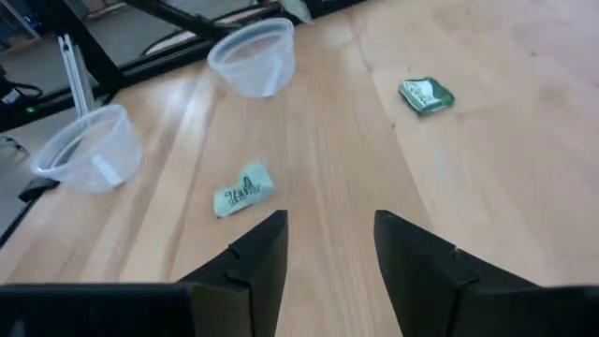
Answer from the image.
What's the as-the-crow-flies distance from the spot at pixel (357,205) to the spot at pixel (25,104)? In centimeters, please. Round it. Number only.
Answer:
70
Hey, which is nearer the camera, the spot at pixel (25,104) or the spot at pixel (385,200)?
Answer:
spot at pixel (385,200)
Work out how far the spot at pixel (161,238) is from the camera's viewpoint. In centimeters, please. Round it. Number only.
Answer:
25
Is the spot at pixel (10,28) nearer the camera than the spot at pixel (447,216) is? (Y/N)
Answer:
N
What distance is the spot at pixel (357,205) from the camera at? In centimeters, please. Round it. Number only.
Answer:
21
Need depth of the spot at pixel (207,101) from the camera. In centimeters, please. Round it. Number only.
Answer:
40
